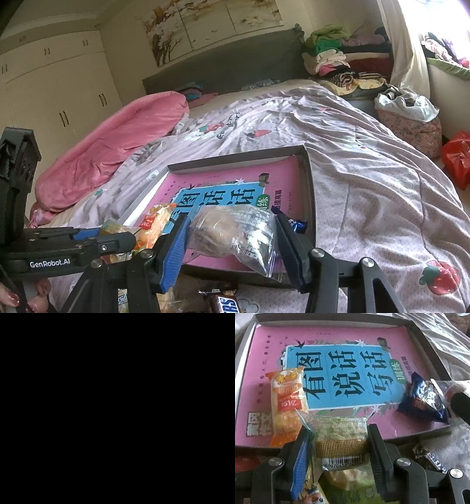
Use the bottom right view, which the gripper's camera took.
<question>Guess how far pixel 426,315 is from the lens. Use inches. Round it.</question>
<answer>15 in</answer>
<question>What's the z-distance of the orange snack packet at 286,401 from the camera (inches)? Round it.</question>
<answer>7 in</answer>
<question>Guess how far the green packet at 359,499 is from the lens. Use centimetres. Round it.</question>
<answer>15 cm</answer>
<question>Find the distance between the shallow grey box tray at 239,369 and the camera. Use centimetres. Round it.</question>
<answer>19 cm</answer>
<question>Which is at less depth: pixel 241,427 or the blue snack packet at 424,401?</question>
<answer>pixel 241,427</answer>
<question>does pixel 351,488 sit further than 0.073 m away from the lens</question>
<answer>yep</answer>
